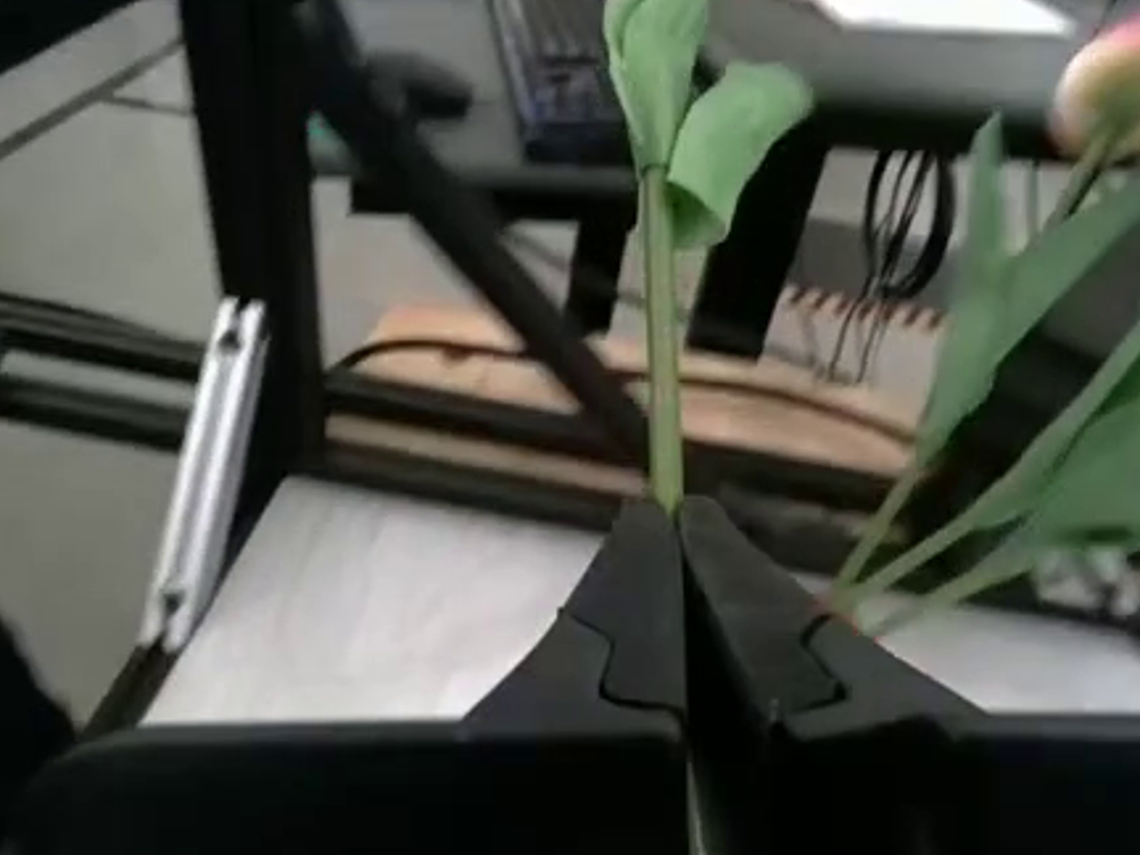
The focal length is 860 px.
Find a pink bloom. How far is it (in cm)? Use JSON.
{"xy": [1125, 85], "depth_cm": 24.8}
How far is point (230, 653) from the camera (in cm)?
36.5
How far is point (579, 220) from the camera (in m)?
0.635
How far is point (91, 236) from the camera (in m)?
2.065
